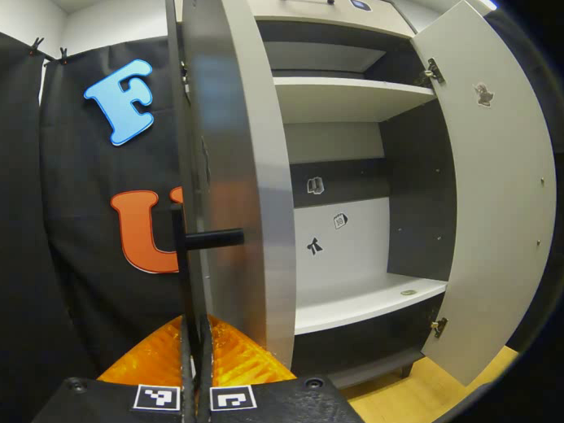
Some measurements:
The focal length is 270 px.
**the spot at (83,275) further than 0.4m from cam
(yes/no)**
Yes.

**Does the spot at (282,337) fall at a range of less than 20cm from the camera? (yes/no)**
Yes.

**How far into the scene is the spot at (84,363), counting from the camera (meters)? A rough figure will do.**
It's about 0.59m away.

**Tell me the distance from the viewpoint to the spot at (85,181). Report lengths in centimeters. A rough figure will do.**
63cm from the camera.

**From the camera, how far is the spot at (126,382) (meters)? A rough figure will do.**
0.06m.

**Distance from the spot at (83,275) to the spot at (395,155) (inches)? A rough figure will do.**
Best guess: 40in.

